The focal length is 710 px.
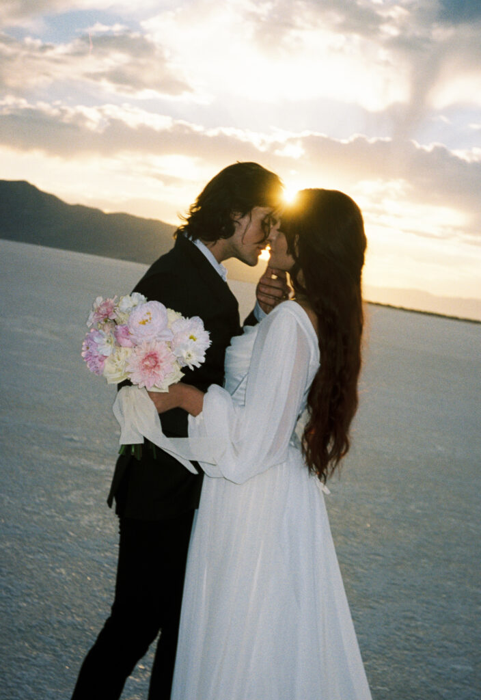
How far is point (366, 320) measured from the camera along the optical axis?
2.64 meters

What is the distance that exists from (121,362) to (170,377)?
0.16 meters

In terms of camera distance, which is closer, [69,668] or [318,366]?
[318,366]

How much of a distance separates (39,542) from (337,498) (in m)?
2.69

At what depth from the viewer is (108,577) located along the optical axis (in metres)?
3.94

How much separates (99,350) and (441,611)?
301 cm

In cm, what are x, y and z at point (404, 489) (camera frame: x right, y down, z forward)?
(156, 133, 669)

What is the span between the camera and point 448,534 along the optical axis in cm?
562

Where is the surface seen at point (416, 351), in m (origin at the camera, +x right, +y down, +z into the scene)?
(7.14, 0.04, 28.61)

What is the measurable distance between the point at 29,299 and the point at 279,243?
18033 mm

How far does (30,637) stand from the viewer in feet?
10.6

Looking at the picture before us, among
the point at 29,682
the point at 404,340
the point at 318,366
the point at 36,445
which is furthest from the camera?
the point at 404,340

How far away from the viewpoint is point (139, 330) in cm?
222

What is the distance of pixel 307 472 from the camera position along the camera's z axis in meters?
2.59

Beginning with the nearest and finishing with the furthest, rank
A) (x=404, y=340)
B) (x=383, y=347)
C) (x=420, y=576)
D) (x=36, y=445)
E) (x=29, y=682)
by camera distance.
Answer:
(x=29, y=682) → (x=420, y=576) → (x=36, y=445) → (x=383, y=347) → (x=404, y=340)

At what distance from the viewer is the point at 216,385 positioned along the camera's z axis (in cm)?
244

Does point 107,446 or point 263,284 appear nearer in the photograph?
point 263,284

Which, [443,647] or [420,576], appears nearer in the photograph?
[443,647]

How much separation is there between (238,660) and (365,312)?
50.5 inches

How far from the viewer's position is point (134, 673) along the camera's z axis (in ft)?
10.4

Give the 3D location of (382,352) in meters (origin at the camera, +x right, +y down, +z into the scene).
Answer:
(4.92, 0.08, 24.33)

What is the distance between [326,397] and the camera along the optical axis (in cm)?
241

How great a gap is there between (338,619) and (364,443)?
6.08m
